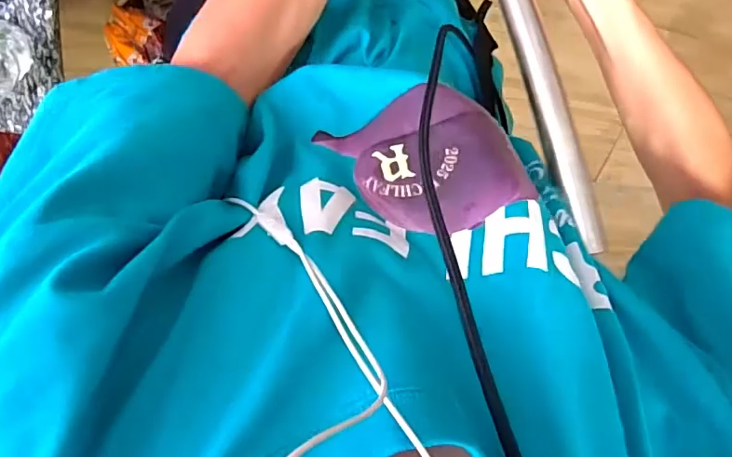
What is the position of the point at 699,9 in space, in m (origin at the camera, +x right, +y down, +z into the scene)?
(1.020, -0.637, 1.422)

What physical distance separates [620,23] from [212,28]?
0.958 ft

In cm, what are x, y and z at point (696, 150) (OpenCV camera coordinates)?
(24.3, -5.1, 36.5)

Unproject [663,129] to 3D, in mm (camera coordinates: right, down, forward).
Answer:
(221, -69, 378)

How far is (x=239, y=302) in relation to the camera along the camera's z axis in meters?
0.225

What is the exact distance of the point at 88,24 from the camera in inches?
53.79

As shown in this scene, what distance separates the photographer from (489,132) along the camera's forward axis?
1.010 ft

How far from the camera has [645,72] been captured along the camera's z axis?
14.55 inches

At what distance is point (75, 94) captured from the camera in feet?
1.030

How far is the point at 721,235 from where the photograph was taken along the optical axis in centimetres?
32.2

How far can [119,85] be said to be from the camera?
1.022 feet

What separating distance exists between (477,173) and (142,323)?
0.176 meters

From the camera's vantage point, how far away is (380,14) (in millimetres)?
459

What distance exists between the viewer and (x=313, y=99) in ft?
1.175
